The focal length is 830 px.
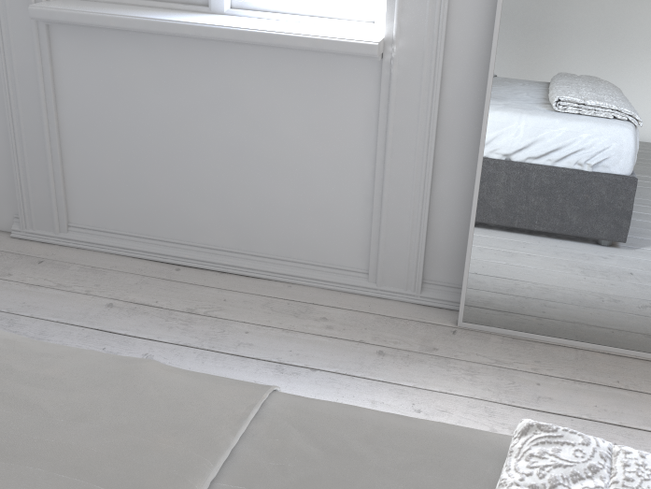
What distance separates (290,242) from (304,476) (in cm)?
165

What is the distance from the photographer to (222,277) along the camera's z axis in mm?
2750

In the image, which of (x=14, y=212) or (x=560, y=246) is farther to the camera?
(x=14, y=212)

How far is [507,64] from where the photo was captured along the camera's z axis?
7.25 feet

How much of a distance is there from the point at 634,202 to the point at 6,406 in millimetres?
1715

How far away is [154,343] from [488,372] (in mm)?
944

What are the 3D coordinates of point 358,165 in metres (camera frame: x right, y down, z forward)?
(0.10, -0.24, 2.53)

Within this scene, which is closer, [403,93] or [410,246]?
[403,93]

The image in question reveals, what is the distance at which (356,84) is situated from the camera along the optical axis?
7.97ft

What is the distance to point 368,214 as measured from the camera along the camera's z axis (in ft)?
8.49

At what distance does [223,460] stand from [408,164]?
4.94ft

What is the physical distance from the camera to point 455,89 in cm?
235

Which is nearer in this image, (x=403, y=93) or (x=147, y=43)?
(x=403, y=93)

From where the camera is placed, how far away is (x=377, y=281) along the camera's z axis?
2.65 m

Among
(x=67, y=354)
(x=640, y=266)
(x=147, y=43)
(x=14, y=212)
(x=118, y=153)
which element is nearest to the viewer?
(x=67, y=354)

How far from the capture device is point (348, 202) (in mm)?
2592

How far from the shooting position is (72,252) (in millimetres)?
2874

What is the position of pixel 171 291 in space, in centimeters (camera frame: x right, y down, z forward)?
(-49, 15, 265)

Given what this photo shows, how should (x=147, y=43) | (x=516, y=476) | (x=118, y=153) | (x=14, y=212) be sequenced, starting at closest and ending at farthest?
(x=516, y=476) → (x=147, y=43) → (x=118, y=153) → (x=14, y=212)

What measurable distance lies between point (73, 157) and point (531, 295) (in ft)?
5.13

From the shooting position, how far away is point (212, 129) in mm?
2620

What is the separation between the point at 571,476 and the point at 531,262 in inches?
55.4

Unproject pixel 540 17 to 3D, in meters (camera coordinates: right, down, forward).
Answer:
(0.57, -0.60, 2.15)
